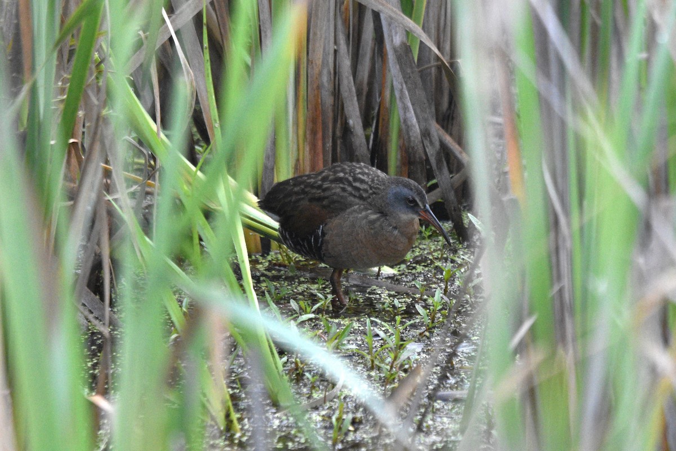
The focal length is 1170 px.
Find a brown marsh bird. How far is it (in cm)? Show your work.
Position in the image: (349, 219)
Edges: (260, 206), (440, 224)
Size in the image = sqrt((440 - 260)^2 + (224 - 206)^2) = 181 px
True size: about 17.0 cm
Depth = focal length * true size / size in the image = 1170 * 17.0 / 181 = 109.9 cm
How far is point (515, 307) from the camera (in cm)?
64.1
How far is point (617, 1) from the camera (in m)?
0.622
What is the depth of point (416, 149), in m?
1.171
